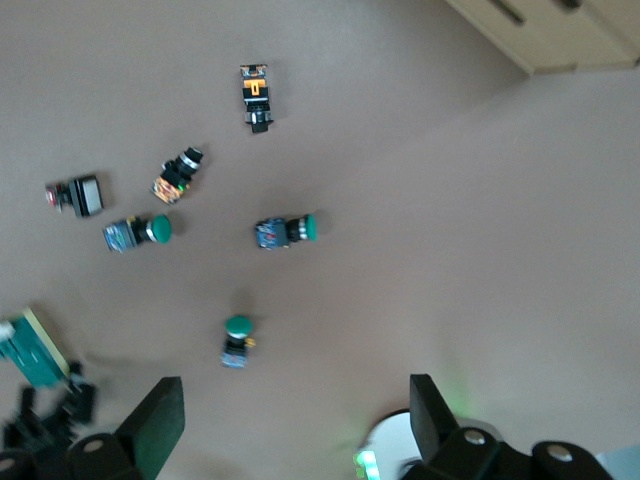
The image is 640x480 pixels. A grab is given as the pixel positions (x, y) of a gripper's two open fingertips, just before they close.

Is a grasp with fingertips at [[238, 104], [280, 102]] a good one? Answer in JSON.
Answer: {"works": true}

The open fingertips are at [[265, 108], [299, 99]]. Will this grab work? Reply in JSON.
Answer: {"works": false, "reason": "finger_hits_object"}

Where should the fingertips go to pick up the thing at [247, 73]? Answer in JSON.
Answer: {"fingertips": [[238, 101], [279, 99]]}

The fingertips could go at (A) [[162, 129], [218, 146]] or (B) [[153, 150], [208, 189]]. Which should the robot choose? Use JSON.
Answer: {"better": "B", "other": "slips"}

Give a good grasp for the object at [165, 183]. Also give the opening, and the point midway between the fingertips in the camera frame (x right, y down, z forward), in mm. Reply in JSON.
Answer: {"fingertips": [[159, 159], [200, 184]], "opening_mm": 59, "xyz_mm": [-186, -90, 503]}

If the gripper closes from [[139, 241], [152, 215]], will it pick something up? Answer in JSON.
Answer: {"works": false, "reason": "too_narrow"}

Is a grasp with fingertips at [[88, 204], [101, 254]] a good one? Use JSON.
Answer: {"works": false, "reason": "misses"}

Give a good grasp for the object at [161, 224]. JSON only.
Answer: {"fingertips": [[134, 208], [146, 247]]}

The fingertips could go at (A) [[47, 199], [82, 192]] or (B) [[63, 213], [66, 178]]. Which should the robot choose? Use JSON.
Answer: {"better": "B", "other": "finger_hits_object"}

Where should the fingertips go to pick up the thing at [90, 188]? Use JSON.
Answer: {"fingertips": [[60, 172], [94, 222]]}

